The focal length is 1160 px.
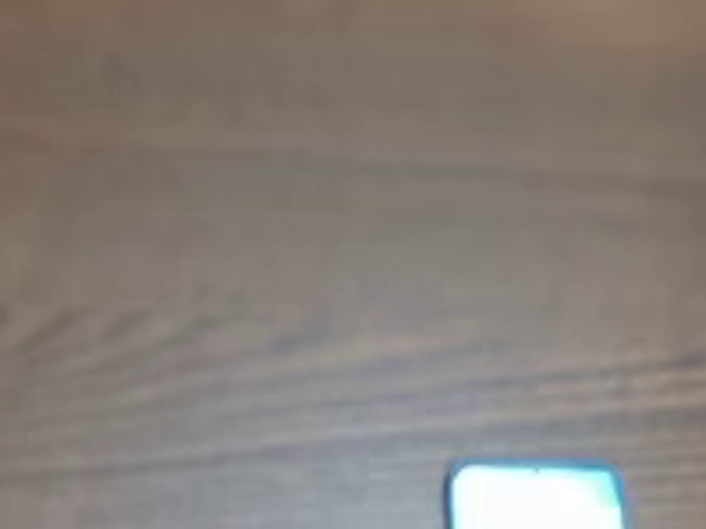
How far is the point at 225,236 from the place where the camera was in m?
0.543

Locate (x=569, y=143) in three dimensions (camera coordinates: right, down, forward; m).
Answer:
(0.108, -0.061, 0.595)

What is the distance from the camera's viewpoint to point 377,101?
58.7cm

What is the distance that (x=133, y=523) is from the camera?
1.578 ft

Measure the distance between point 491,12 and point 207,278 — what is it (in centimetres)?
21.9

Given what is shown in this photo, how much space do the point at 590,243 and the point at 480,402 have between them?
0.103 meters

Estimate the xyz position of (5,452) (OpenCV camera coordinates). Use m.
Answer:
(-0.149, 0.080, 0.484)

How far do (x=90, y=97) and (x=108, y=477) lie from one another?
190mm

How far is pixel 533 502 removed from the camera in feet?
1.668

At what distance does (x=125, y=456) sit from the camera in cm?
49.2

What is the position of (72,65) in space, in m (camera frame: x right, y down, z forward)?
(-0.141, -0.099, 0.567)

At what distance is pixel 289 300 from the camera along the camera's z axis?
534mm

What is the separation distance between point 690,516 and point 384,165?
0.700 feet

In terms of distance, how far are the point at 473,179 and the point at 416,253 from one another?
5.2cm

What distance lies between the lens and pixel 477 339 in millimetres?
542

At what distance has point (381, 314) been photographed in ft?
1.769

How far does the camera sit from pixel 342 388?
52.1cm
